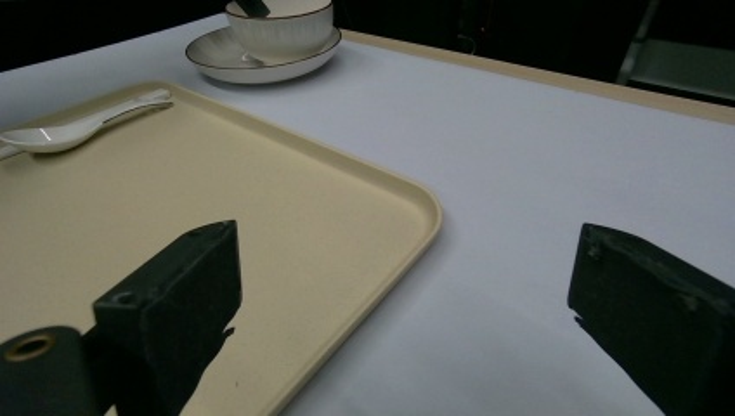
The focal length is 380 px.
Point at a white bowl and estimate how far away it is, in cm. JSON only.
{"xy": [285, 37], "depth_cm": 38.3}
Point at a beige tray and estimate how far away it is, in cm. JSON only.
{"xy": [193, 167], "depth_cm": 29.7}
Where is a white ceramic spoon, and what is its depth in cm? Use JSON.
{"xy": [39, 139], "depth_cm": 32.5}
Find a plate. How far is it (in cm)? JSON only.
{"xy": [215, 51], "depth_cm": 45.2}
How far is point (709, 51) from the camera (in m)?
1.25
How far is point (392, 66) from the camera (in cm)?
43.6
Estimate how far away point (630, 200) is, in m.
0.25
